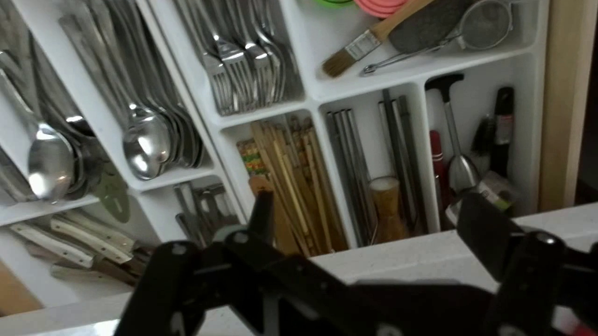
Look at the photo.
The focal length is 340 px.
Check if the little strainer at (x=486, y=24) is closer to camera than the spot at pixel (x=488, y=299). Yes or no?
no

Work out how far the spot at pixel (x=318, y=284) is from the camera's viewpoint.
The spot at pixel (x=318, y=284) sits about 8.7 centimeters away.

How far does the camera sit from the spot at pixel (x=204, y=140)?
41.2 centimeters or so.

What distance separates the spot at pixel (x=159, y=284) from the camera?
That's 9.2 centimeters.

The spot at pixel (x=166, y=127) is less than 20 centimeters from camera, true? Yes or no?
no

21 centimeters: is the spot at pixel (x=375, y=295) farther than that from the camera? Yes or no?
no

